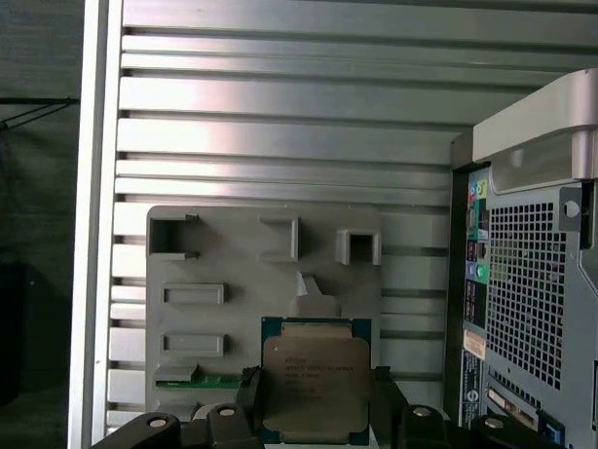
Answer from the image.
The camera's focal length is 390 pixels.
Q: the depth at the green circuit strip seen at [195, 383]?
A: It's roughly 33.5 centimetres from the lens.
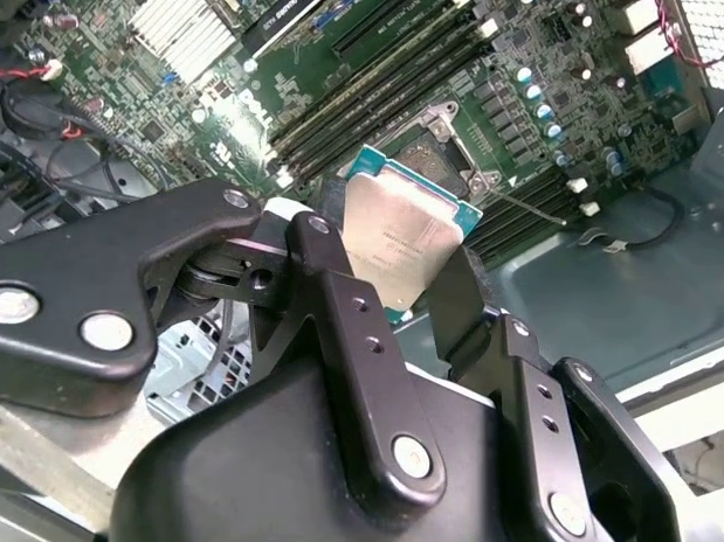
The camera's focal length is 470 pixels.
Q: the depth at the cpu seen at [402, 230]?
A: It's roughly 14.7 centimetres from the lens.
